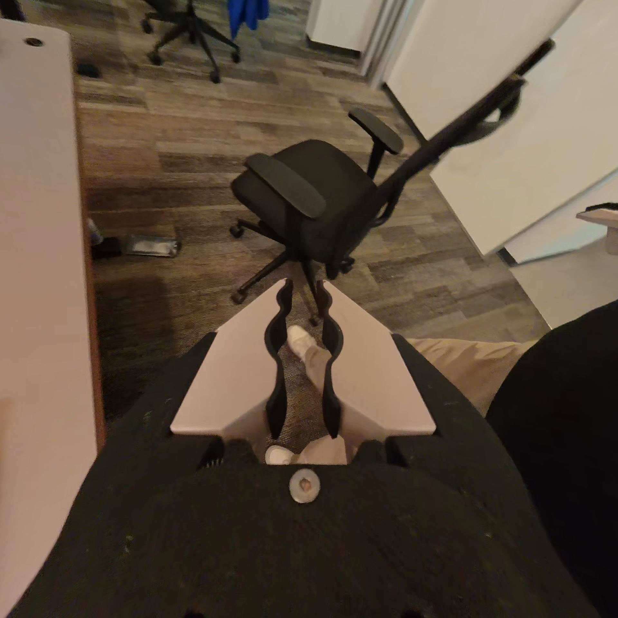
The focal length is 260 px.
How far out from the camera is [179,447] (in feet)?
0.197

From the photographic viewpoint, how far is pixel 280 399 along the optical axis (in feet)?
0.237

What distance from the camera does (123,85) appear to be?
1612 millimetres

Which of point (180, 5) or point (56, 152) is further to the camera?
point (180, 5)

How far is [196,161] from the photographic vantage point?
152.4 cm

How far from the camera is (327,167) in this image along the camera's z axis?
101.8cm

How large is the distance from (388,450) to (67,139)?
0.752 m

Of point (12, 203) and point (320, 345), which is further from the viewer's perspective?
point (320, 345)

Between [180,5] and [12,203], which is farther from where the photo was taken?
[180,5]

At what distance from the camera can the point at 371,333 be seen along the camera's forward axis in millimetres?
95

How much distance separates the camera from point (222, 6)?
2.398 m

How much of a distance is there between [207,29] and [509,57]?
81.55 inches

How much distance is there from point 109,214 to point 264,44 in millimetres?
2289

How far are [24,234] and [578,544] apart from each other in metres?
0.738

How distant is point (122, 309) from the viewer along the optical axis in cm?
106.9

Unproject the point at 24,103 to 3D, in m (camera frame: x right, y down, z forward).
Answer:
(-0.560, -0.403, 0.510)

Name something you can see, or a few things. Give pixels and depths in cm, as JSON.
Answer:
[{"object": "white shoe", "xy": [299, 337], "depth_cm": 118.4}, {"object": "blue cloth", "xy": [247, 13], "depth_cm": 166.6}, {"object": "gap we see grey carpet", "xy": [200, 140], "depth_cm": 160.4}, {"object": "beige trouser leg", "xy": [468, 364], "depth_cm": 38.4}, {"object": "white desk", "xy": [36, 234], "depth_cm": 41.4}, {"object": "black office chair", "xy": [317, 200], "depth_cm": 68.3}]

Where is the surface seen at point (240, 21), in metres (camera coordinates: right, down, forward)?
(-0.450, -1.885, 1.699)
